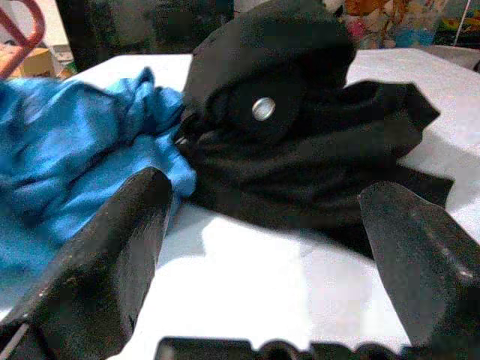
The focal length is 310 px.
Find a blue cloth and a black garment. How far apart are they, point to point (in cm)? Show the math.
Blue cloth: pixel (73, 138), depth ≈ 18.3 cm
Black garment: pixel (294, 169), depth ≈ 18.8 cm
Gap across the image ≈ 13.5 cm
Depth gap = 18.8 − 18.3 = 0.5 cm
Distance = √(gap across the image² + depth gap²) = √(13.5² + 0.5²) = 13.5 cm
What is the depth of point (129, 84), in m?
0.28
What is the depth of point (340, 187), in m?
0.19
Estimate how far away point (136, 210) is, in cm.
7.4
